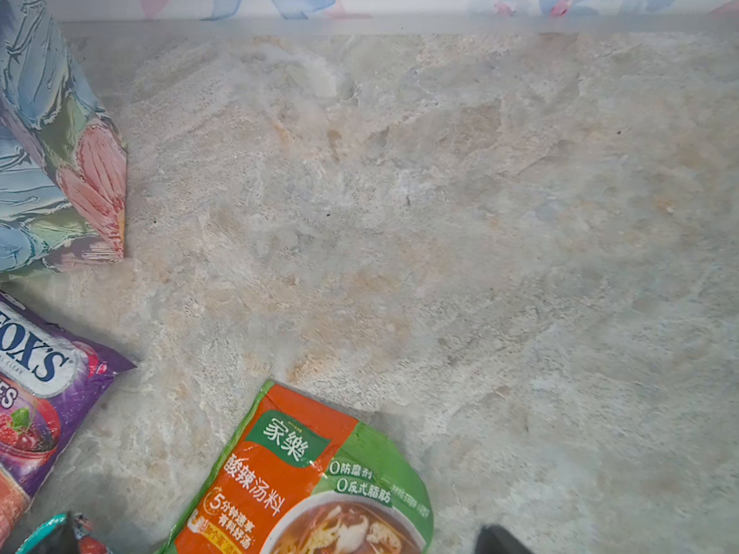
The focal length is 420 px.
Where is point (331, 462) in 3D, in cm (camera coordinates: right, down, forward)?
(-2.4, 10.3, 24.1)

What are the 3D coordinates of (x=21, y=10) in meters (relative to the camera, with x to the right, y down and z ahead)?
(-0.176, -0.128, 0.190)

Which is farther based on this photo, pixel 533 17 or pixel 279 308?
pixel 533 17

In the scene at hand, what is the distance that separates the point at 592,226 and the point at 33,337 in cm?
39.2

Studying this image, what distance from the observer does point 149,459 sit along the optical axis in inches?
9.56

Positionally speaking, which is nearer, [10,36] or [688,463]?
[10,36]

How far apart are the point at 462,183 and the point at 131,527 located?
1.053 ft

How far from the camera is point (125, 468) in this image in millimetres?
239

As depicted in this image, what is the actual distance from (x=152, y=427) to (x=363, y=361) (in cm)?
14.8

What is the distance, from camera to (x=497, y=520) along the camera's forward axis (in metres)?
0.26

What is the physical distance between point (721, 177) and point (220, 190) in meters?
0.36

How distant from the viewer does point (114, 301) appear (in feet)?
0.92

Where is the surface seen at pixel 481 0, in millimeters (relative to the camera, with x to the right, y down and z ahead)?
(93, -229, 422)

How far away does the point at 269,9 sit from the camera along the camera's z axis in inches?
16.20

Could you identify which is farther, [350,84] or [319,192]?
[350,84]

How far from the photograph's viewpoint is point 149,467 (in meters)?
0.24

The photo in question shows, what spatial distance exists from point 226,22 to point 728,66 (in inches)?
16.20

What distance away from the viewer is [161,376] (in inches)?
10.37

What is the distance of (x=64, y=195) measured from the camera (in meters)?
0.21

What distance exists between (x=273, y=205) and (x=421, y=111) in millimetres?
141

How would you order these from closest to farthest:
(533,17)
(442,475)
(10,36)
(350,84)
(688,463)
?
(10,36)
(442,475)
(688,463)
(350,84)
(533,17)

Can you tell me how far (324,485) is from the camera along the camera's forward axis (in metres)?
0.23

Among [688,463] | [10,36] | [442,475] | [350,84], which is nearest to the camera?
[10,36]
